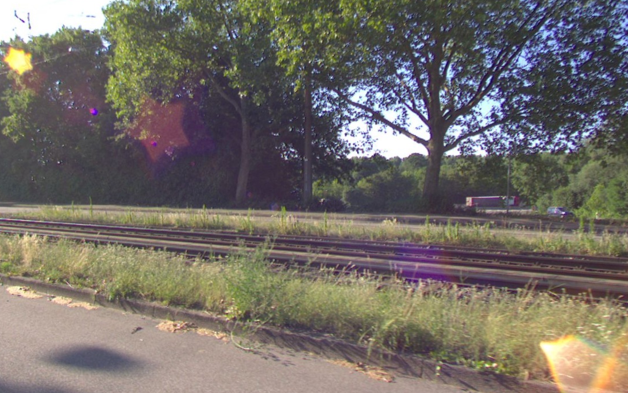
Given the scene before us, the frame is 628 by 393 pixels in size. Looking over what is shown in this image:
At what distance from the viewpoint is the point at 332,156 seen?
43.6 metres

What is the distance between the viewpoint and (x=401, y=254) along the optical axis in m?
12.4

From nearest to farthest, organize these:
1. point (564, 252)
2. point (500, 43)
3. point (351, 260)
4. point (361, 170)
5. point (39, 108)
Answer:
1. point (351, 260)
2. point (564, 252)
3. point (500, 43)
4. point (361, 170)
5. point (39, 108)

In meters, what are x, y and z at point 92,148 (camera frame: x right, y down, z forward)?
(-16.50, -3.45, 40.75)

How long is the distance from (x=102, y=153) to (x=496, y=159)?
86.4 feet

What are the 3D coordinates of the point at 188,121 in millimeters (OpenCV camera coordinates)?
(-8158, -4733, 36614)

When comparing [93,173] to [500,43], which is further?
[93,173]

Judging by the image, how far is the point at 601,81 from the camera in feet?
99.8

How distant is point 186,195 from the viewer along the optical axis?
36.9m

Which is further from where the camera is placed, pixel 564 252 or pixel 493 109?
pixel 493 109

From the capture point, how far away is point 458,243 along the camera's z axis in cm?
1274

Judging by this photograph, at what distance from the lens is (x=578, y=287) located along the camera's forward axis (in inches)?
328

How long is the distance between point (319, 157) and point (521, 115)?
11.1 metres

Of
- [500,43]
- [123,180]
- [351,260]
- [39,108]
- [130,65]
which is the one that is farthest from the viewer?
[39,108]

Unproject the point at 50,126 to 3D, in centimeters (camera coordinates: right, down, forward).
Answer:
(-2082, -533, 4258)

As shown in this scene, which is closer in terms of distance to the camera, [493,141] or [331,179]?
[493,141]

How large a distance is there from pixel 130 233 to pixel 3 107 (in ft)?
132

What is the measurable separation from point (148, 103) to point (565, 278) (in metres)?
27.5

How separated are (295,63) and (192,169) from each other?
61.5 feet

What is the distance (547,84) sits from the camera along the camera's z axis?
92.2 ft

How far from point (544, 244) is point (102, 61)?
124 feet

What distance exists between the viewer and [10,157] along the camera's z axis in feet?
154

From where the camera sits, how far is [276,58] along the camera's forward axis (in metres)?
28.2
